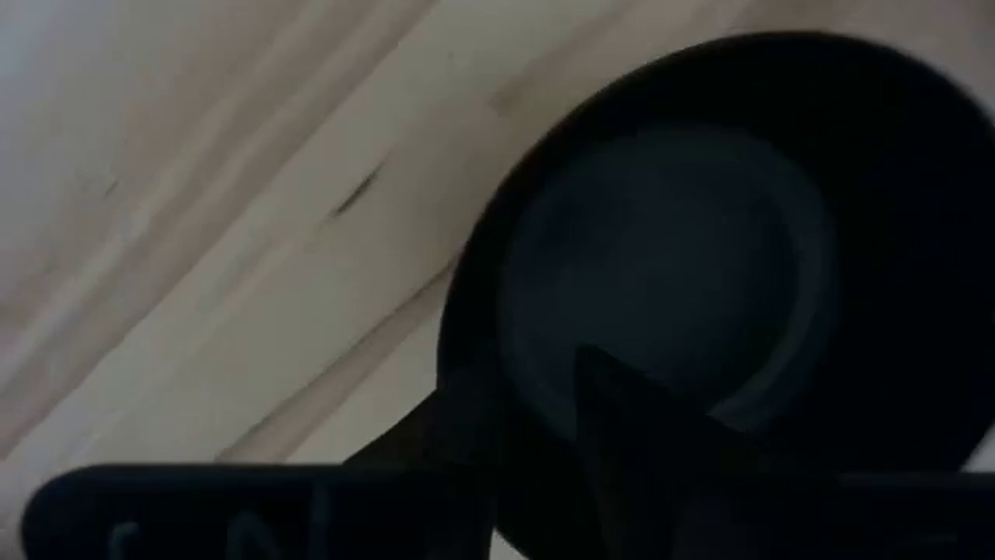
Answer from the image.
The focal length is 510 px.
To center on the black bowl at (683, 280), the arm must translate right.
Along the gripper's pointing direction, the black bowl at (683, 280) lies ahead of the fingertips by 6.8cm.
